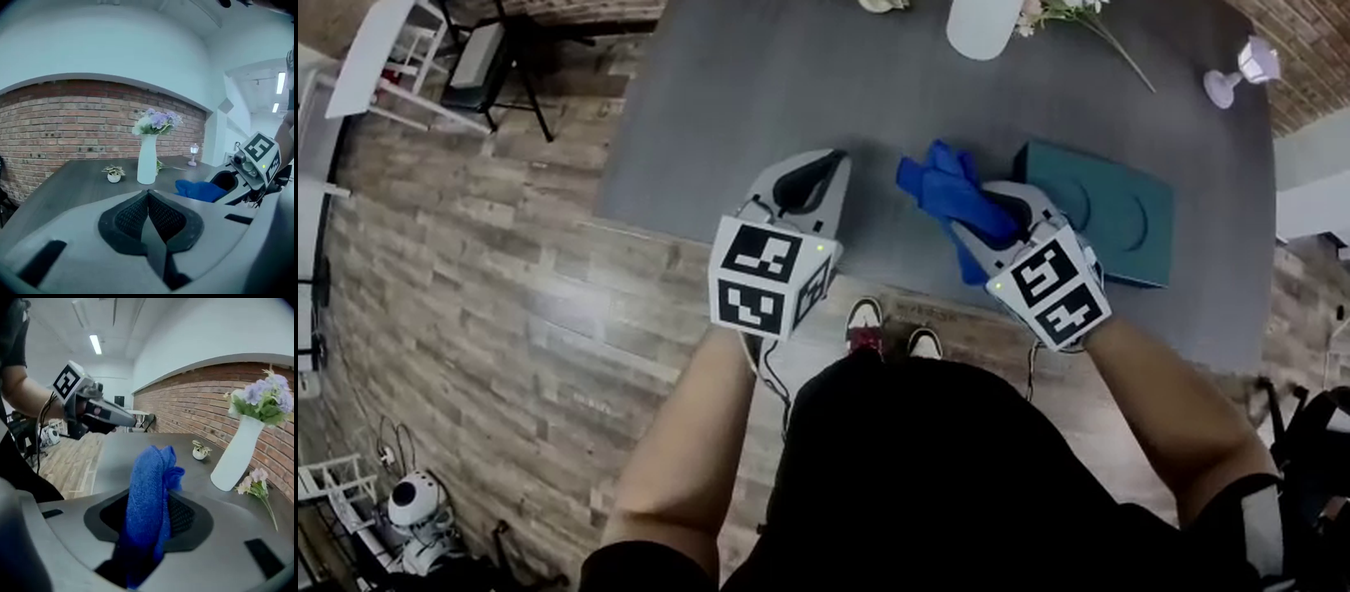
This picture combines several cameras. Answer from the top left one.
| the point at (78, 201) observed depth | 0.224m. |
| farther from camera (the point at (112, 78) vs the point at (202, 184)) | The point at (112, 78). |
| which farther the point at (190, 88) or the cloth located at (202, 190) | The point at (190, 88). |
